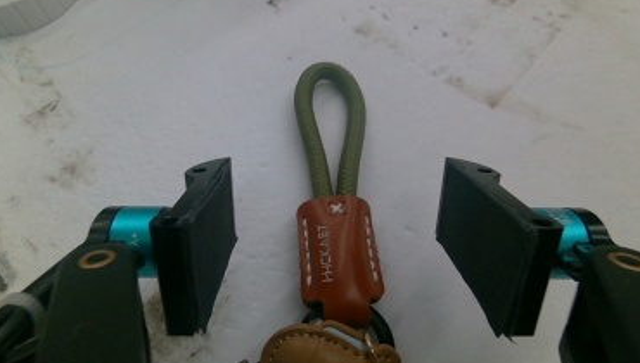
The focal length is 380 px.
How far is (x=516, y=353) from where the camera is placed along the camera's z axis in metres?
0.109

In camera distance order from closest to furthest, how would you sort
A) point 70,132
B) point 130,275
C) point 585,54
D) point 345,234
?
1. point 130,275
2. point 345,234
3. point 70,132
4. point 585,54

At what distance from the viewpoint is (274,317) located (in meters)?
0.113

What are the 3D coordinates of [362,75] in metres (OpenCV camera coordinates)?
(0.019, -0.047, 0.167)

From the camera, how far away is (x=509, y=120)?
0.508ft

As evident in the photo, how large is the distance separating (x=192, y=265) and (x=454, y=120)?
0.399ft

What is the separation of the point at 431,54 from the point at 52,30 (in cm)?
19.0

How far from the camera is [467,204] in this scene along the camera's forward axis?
9.0 centimetres

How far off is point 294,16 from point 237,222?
117 mm

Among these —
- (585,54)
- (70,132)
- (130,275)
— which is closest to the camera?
(130,275)

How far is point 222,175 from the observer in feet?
0.309

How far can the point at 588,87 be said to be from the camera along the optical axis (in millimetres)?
165

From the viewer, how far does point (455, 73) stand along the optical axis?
0.553ft

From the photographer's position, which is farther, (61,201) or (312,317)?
(61,201)

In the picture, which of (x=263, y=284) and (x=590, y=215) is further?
(x=263, y=284)

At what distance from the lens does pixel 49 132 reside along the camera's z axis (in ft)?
0.489

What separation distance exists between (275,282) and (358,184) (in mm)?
46

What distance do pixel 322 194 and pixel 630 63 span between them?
15.6cm

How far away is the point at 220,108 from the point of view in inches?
6.18

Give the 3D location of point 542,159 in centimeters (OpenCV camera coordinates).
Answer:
(8.4, -0.8, 14.5)

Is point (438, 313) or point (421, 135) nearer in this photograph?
point (438, 313)

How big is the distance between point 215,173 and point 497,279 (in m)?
0.068

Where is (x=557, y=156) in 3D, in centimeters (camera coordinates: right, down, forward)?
(9.0, -1.0, 14.6)
